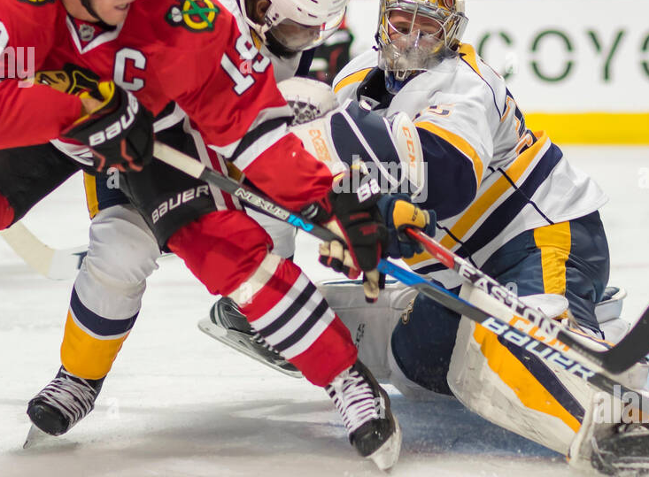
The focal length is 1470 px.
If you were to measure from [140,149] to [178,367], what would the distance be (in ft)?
3.53

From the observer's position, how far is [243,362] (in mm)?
3553

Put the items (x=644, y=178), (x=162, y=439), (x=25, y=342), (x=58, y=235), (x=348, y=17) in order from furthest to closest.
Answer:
(x=348, y=17)
(x=644, y=178)
(x=58, y=235)
(x=25, y=342)
(x=162, y=439)

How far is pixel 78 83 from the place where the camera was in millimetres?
2564

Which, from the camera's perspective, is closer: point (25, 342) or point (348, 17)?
point (25, 342)

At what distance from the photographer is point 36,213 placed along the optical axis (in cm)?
638

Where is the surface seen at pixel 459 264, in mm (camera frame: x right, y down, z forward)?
(244, 47, 2652)

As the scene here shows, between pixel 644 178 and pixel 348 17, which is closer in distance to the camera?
pixel 644 178

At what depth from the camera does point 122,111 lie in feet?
8.14

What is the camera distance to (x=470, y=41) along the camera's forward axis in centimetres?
890

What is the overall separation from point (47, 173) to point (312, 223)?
487 millimetres

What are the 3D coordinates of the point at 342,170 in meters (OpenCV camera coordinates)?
(0.03, -0.12, 2.61)

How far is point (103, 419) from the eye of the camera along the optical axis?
9.82ft

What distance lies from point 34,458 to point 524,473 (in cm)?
89

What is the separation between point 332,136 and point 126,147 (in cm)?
42

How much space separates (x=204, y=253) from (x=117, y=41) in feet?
1.32

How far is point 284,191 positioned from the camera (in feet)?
8.52

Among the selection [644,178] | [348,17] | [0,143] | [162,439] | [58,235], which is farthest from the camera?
[348,17]

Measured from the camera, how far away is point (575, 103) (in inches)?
348

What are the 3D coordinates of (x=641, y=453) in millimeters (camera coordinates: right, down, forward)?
(542, 368, 2494)

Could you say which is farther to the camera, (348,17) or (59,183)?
(348,17)

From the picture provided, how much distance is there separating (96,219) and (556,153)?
0.96 meters

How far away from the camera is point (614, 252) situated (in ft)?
16.8
